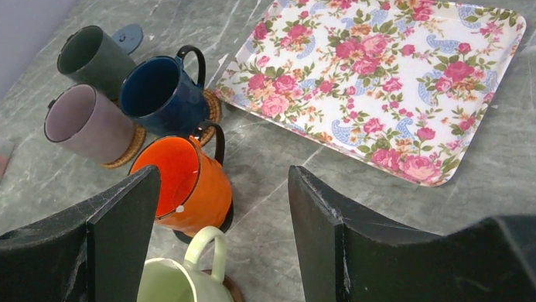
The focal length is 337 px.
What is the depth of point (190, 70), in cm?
52.3
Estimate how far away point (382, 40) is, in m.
0.402
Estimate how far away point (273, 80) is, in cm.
44.2
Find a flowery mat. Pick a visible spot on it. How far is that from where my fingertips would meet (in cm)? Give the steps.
Where the fingertips would meet: pixel (223, 172), depth ≈ 14.9 cm
Flowery mat: pixel (374, 77), depth ≈ 38.3 cm
Forward = object depth - fingertip depth = 38.3 - 14.9 = 23.4 cm
Right of the fingertips ≈ 16.4 cm
Down from the fingertips ≈ -7.8 cm
Distance = √(forward² + right² + down²) = √(23.4² + 16.4² + (-7.8)²) = 29.6 cm
